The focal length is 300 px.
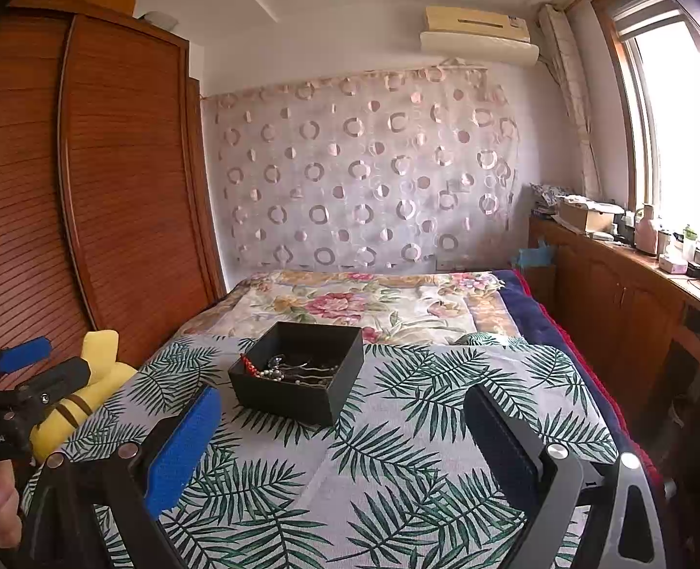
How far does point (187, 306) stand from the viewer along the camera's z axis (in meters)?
1.247

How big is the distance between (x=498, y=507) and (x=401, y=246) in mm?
2078

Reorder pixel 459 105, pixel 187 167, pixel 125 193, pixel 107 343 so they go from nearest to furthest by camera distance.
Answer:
pixel 107 343
pixel 125 193
pixel 187 167
pixel 459 105

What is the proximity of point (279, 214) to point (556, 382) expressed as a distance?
2181 mm

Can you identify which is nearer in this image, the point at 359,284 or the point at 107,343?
the point at 107,343

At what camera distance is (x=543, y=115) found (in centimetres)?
165.3

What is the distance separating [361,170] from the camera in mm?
2035

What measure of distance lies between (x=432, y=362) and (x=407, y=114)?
1.972m

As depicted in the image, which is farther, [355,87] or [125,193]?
[355,87]

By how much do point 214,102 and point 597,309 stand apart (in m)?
2.972

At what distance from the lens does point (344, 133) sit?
6.399 ft

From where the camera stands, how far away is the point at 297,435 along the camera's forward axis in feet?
0.947

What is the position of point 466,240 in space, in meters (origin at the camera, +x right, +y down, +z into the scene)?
(0.857, -0.327, 2.075)

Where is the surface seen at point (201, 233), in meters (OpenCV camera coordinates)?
(-0.739, -0.264, 1.363)

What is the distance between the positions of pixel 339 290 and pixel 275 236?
1078 mm

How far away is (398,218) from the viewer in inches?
83.46

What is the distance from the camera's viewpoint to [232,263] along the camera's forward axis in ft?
7.853

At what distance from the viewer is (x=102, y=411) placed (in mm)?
306

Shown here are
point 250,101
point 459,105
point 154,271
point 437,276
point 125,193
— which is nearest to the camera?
point 125,193

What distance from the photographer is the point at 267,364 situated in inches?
15.27

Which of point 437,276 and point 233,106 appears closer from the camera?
point 437,276

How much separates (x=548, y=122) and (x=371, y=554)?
8.446 ft

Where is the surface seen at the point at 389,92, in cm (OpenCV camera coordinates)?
(28.6, -136.9, 180.0)
